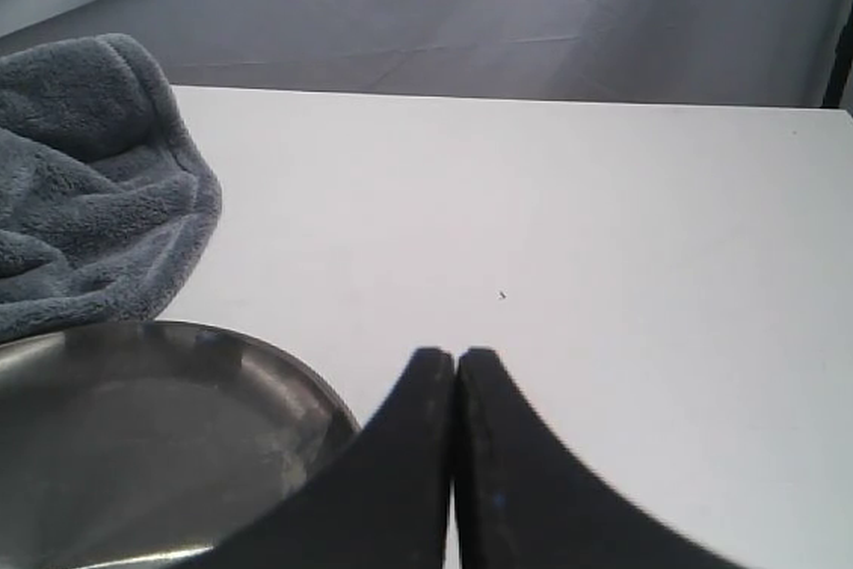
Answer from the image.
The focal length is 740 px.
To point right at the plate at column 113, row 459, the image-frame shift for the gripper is down.
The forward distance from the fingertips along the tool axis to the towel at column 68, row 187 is 33.3cm.
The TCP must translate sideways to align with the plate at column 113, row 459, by 13.7cm to the left.
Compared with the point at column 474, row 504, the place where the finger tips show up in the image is higher.
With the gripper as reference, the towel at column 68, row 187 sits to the left.
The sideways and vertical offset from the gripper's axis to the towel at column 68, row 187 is 22.3cm to the left and 5.8cm down.
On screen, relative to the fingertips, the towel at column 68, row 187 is higher.
